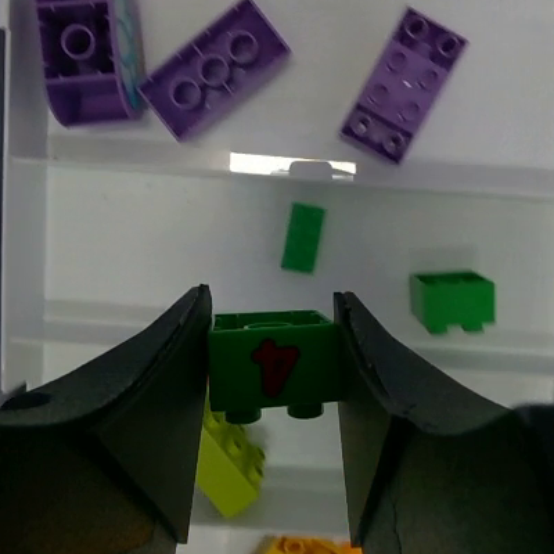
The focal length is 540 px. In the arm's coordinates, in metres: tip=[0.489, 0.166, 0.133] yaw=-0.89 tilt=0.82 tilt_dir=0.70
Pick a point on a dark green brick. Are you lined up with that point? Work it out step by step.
Dark green brick: pixel (273, 367)
Going straight down, the gripper lands at: (274, 298)
Offset right in the image ≈ 0.002 m
Offset up in the image ≈ -0.012 m
Image right, in the arm's axes = (cos(yaw), sin(yaw)) = (cos(-0.89), sin(-0.89)) = (0.629, -0.777)
Image up, in the arm's axes = (-sin(yaw), cos(yaw)) = (0.777, 0.629)
Move = offset right × image right + offset up × image up = 0.002 × (0.629, -0.777) + (-0.012) × (0.777, 0.629) = (-0.008, -0.009) m
New position = tip + move = (0.489, 0.166) + (-0.008, -0.009) = (0.481, 0.157) m
Length of the move = √((-0.008)² + (-0.009)²) = 0.012 m
Lined up (within 0.02 m)? 0.012 < 0.02, so yes
